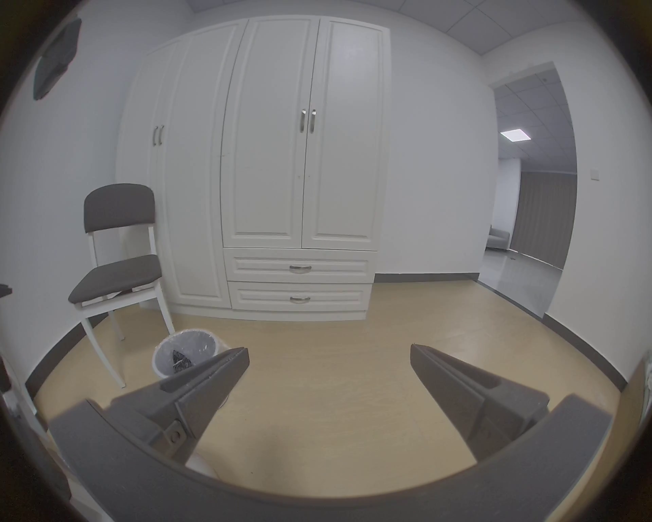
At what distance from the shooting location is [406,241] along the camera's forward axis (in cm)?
151.0

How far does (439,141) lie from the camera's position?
1.21 m

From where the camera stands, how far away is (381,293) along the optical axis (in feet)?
4.66

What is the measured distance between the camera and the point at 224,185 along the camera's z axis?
2.357 ft

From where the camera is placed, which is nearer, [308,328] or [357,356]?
[357,356]

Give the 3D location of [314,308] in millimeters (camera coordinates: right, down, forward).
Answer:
(-69, 266, 982)

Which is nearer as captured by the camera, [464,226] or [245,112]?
[245,112]

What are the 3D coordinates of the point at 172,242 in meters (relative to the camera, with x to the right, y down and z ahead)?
(-0.835, -0.103, 0.764)

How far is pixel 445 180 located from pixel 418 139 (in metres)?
0.45

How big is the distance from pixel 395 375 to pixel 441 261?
140.8 centimetres

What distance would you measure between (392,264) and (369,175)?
0.99 meters

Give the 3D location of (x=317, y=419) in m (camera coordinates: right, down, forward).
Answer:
(-0.032, 0.542, 0.479)

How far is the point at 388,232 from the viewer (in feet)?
4.80

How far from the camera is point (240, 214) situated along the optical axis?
775 mm

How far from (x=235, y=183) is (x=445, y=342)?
55.25 inches

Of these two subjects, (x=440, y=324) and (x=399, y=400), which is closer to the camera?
(x=399, y=400)

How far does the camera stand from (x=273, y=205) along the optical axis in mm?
783

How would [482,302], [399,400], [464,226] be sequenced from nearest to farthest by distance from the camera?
[399,400] → [482,302] → [464,226]

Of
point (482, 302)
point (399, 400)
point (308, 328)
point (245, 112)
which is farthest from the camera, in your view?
point (482, 302)

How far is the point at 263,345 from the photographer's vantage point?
0.80m

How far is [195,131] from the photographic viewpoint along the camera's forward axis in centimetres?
60.4

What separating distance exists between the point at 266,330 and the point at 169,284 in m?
0.66

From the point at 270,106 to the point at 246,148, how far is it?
228mm
